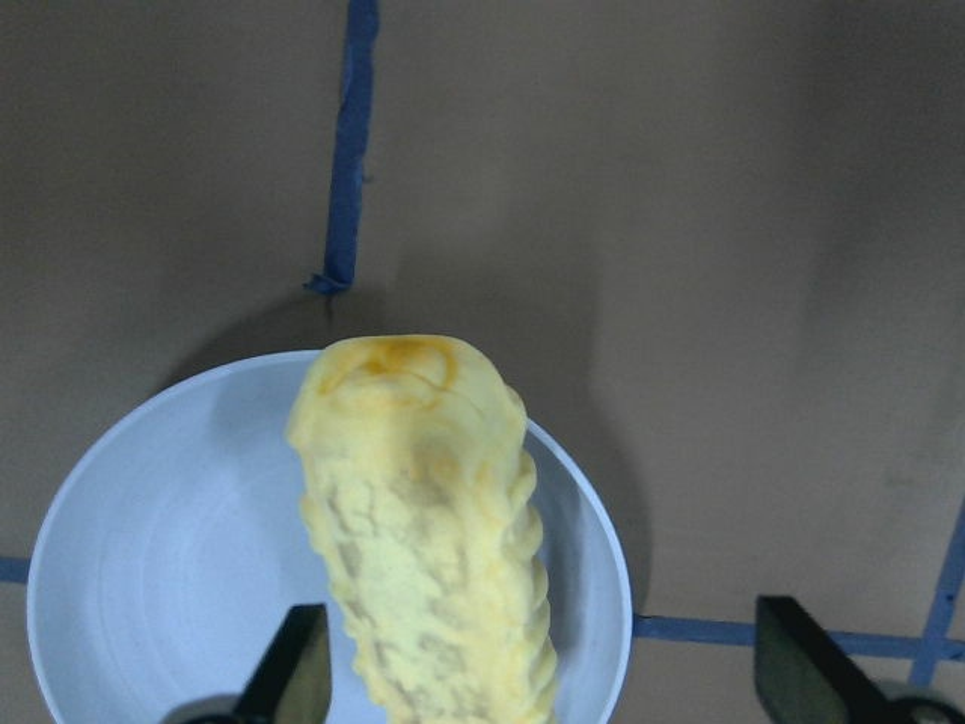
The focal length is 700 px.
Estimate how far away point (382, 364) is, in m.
0.180
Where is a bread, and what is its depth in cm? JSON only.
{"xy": [407, 429], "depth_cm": 17.5}
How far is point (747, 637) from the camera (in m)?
0.271
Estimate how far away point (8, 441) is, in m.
0.240
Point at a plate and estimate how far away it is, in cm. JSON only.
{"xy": [172, 564], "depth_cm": 24.8}
